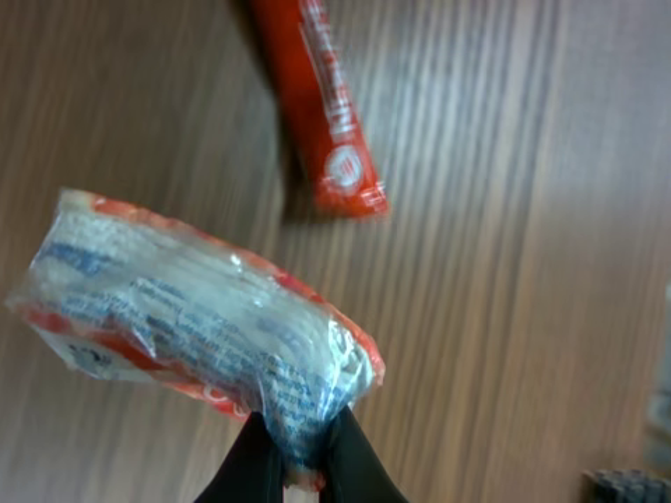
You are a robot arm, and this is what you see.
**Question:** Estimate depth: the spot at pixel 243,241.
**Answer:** Estimated at 16.5 cm.

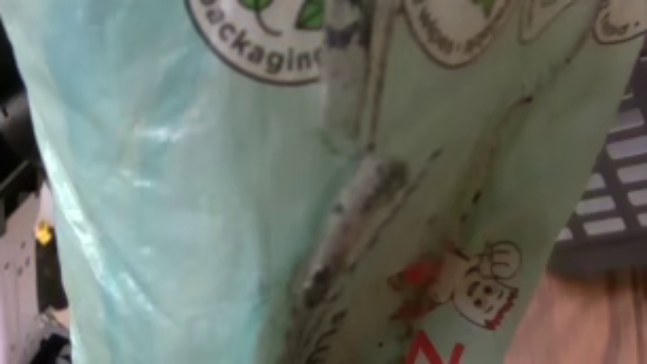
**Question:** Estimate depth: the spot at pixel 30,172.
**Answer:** Estimated at 40.3 cm.

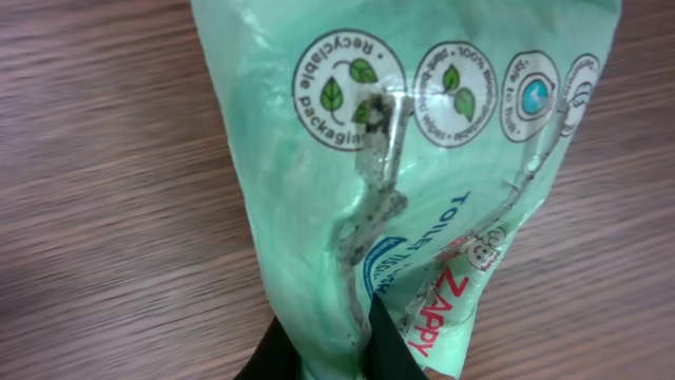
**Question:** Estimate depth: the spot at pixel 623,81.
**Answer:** Estimated at 10.2 cm.

